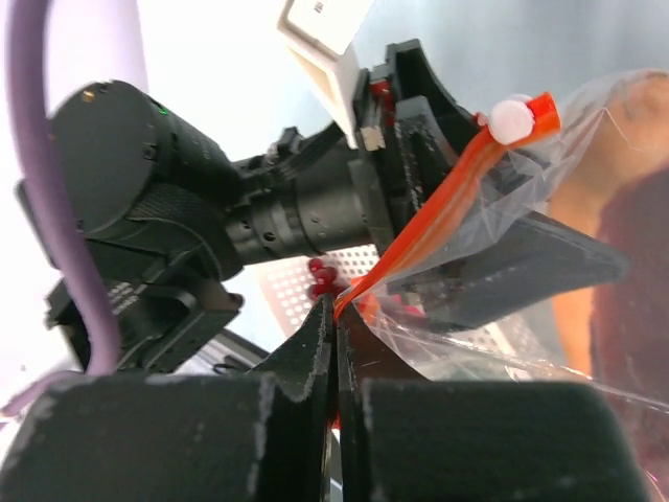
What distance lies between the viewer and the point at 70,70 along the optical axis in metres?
0.650

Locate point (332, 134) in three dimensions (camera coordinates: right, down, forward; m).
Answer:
(-0.001, -0.058, 0.205)

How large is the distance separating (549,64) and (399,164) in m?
0.202

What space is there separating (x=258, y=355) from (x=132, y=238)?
0.531 m

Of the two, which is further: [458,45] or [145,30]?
[145,30]

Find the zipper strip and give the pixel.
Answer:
(419, 236)

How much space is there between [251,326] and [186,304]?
1.565 feet

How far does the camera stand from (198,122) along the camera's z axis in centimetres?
63.7

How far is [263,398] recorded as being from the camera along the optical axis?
0.035 metres

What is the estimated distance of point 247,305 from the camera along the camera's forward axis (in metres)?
0.670

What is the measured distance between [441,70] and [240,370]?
0.553m

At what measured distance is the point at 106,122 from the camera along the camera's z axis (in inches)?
6.93

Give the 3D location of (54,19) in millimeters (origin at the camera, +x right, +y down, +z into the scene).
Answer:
(-431, -355, 622)

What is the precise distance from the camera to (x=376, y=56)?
395 millimetres

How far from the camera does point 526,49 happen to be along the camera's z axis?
1.012 feet

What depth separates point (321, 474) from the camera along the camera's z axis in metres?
0.068

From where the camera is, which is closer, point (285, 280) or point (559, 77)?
point (559, 77)

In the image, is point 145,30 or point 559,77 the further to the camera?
point 145,30
